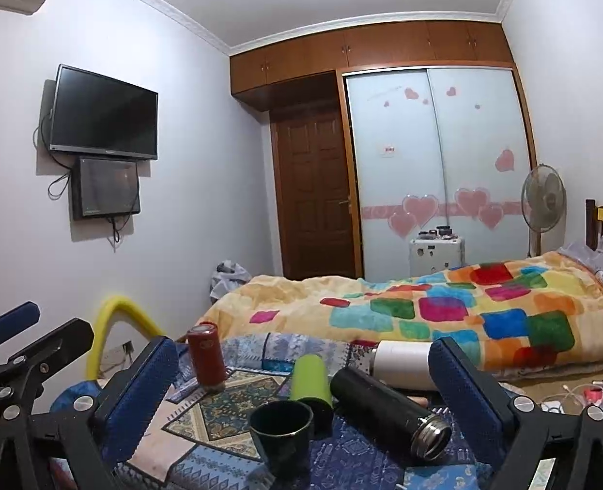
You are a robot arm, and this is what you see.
Seen from the camera, the black flask @ (388,408) lies at a depth of 331mm.
Of the pair point (74,273) and the white bottle @ (405,362), the one farther out is point (74,273).
Between point (424,211) and point (460,438), the one that comes first in depth is point (460,438).
